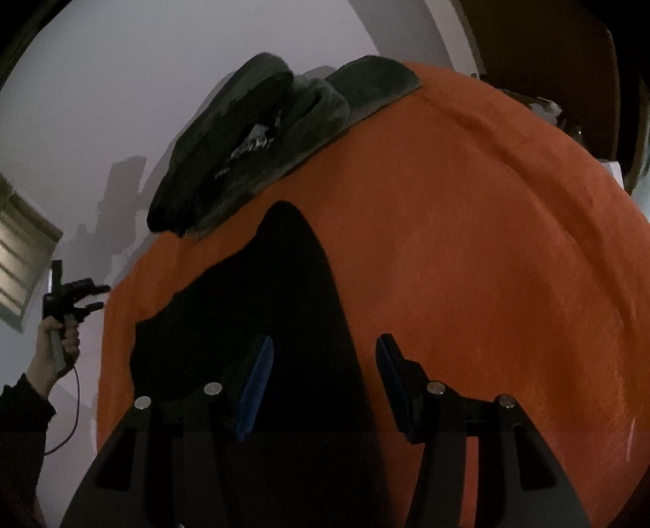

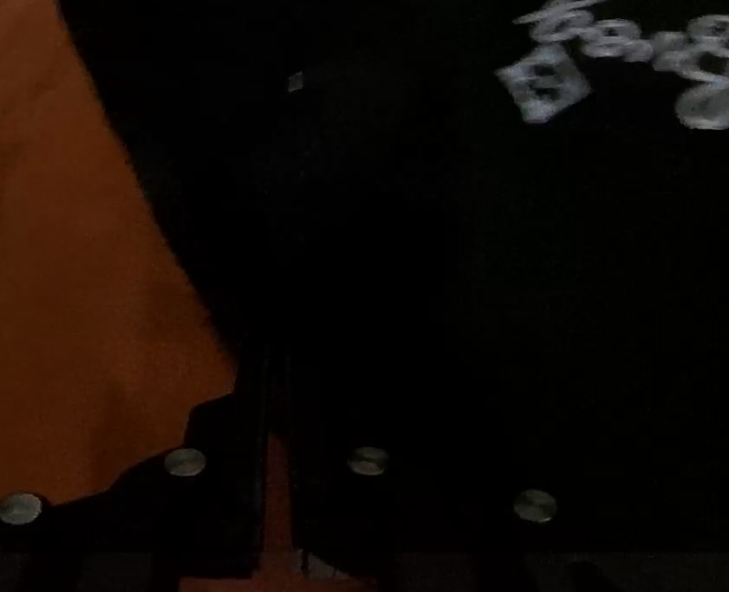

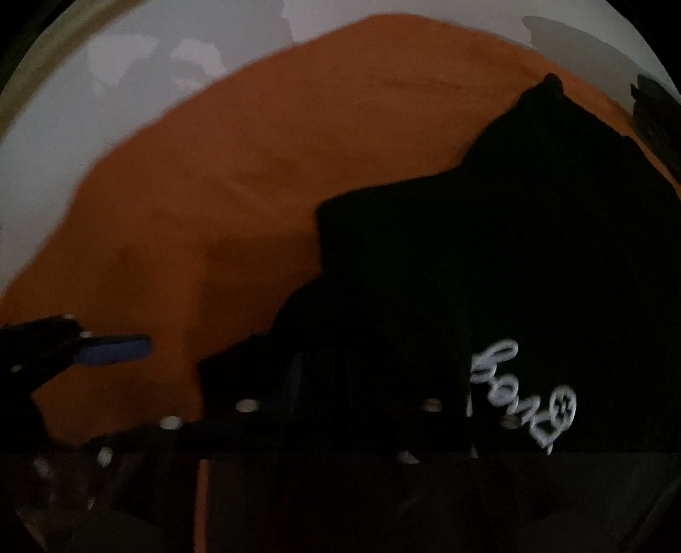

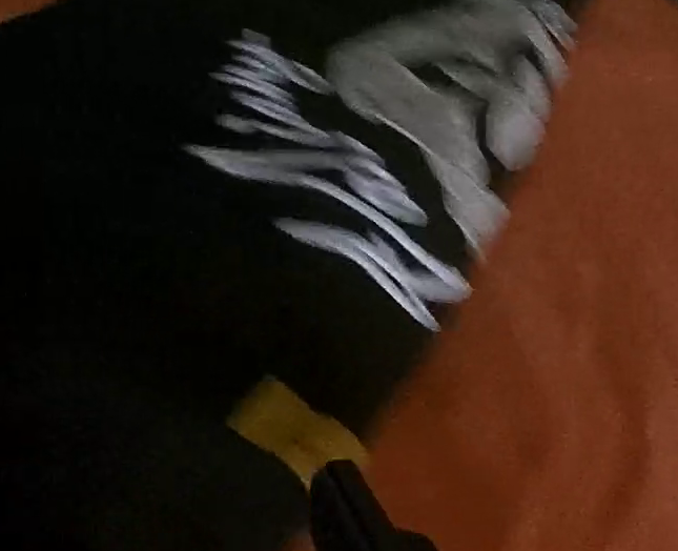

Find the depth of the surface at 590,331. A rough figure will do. 11 inches
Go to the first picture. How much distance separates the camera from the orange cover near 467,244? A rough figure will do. 7 inches
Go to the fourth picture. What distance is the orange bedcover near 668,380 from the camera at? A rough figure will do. 11 inches
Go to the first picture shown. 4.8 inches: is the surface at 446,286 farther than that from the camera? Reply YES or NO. YES
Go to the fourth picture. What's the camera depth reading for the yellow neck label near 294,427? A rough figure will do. 7 inches
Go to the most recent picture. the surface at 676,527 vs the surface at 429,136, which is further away the surface at 429,136
